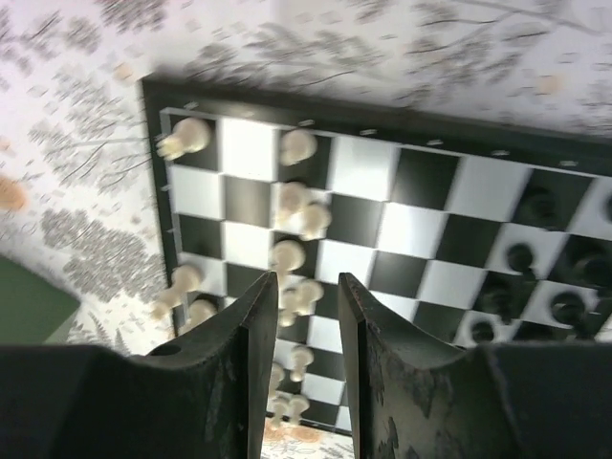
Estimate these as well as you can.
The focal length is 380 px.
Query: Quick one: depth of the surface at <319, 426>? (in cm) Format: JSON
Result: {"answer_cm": 32.9}
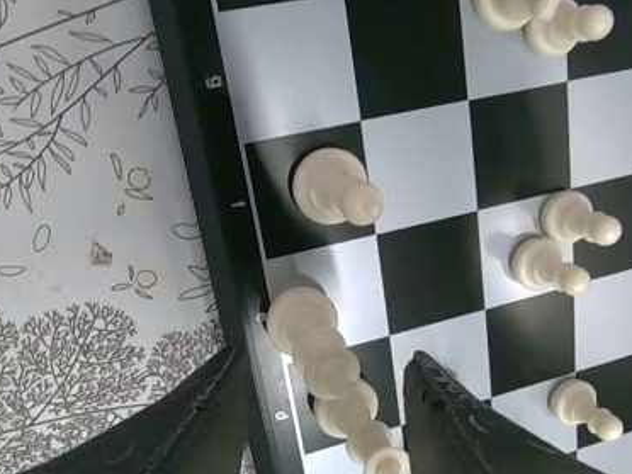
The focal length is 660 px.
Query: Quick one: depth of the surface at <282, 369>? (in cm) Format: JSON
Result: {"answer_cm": 18.8}
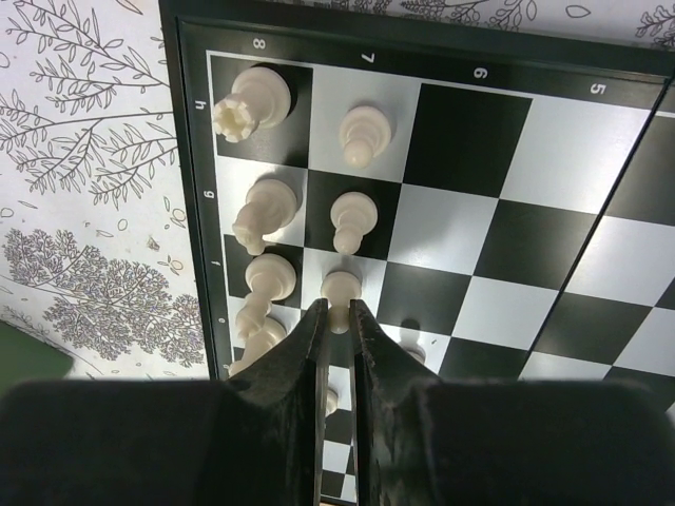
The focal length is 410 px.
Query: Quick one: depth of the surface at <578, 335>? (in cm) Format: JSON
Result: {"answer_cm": 15.9}
